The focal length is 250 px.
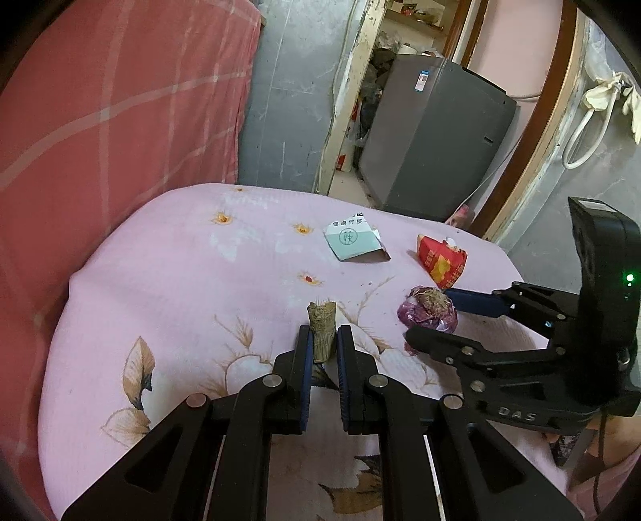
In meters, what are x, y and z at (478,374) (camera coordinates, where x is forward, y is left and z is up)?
(0.102, -0.083, -0.055)

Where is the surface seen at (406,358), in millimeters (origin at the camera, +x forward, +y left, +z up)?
(137, -51, -54)

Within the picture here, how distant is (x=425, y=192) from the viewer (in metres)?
1.072

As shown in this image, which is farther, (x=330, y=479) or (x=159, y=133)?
(x=159, y=133)

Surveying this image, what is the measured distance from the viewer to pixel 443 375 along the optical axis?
13.1 centimetres

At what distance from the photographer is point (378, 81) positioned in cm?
108.6

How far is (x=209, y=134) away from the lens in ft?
0.976

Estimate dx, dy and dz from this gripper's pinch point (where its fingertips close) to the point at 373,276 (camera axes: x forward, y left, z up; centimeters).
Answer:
(5.5, -3.9, 3.0)

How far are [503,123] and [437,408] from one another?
4.285 feet

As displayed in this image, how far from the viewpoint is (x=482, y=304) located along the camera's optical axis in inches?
6.43

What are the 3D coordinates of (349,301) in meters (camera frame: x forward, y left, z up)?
(0.163, -0.018, -0.021)

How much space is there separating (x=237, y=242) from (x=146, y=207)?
107 millimetres

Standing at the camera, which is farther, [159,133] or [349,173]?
[349,173]

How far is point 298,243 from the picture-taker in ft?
0.605

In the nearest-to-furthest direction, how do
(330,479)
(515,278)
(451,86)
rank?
1. (330,479)
2. (515,278)
3. (451,86)

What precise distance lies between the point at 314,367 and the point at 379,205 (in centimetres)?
114.7

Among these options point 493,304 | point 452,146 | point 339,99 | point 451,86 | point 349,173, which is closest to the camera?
point 493,304

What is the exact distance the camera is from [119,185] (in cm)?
14.4

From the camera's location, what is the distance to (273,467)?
0.261 feet

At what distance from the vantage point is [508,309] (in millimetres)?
149

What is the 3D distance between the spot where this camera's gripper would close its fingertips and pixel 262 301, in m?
0.039

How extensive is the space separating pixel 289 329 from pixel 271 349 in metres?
0.016

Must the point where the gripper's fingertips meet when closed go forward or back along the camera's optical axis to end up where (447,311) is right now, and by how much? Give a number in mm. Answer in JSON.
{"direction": "forward", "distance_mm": 24}

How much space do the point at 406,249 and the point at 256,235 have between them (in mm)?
133

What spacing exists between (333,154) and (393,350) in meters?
0.565

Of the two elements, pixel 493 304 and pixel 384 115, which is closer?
pixel 493 304

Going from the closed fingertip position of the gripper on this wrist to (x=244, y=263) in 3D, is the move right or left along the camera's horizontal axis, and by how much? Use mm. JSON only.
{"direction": "left", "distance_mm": 49}
